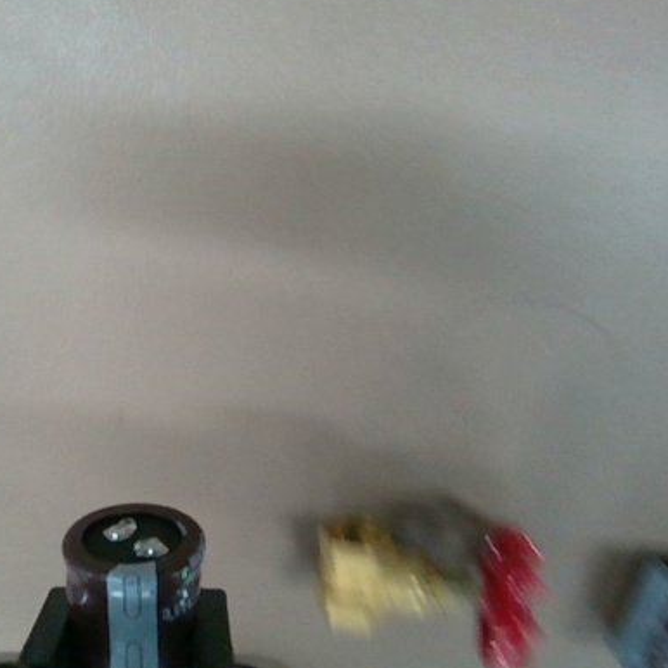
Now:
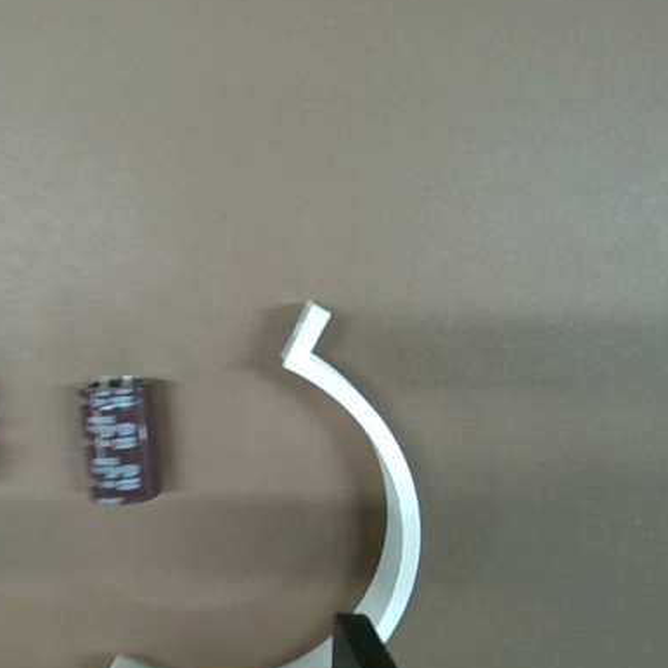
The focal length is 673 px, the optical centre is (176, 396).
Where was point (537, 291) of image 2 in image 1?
out of view
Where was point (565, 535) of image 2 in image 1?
out of view
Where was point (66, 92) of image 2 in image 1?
out of view
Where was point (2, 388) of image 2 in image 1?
[544, 537]
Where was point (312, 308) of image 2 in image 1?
out of view
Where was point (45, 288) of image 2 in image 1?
[643, 452]
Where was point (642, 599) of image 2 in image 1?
out of view
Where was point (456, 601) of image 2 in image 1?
out of view
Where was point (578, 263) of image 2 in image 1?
out of view
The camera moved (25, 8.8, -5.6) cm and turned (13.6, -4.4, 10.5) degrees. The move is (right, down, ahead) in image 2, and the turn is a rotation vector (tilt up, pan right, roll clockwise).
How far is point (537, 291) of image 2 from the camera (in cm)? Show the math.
Match in image 1: out of view, so can't triangulate
Estimated depth ~ 26.4 cm
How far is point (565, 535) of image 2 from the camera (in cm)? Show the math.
Match in image 1: out of view, so can't triangulate
Estimated depth ~ 27.9 cm
